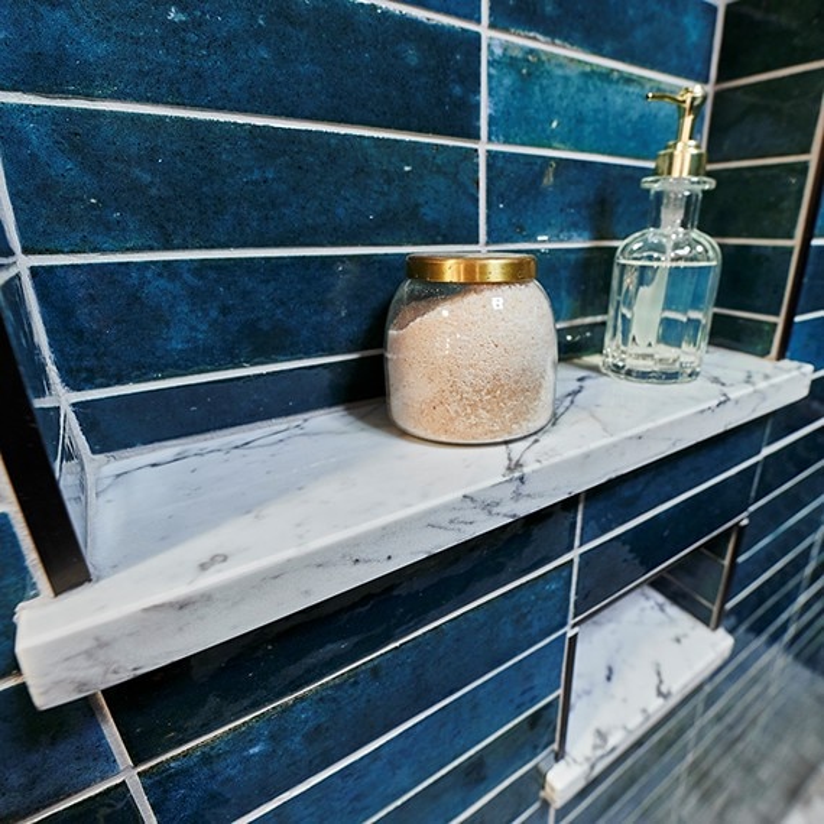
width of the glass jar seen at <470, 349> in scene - 96mm
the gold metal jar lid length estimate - 64mm
